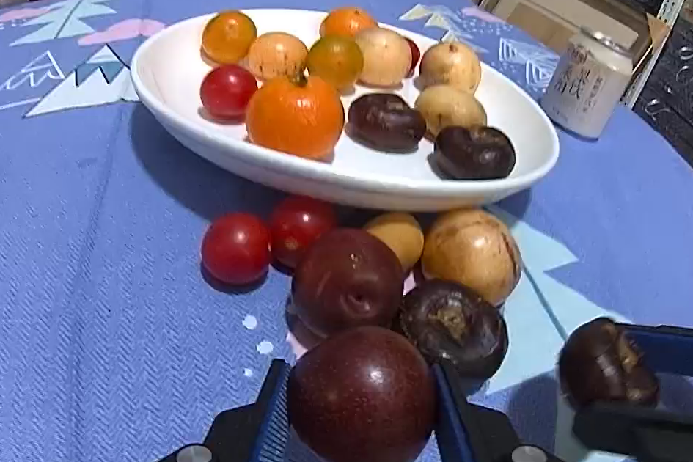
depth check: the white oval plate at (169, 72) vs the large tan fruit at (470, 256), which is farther white oval plate
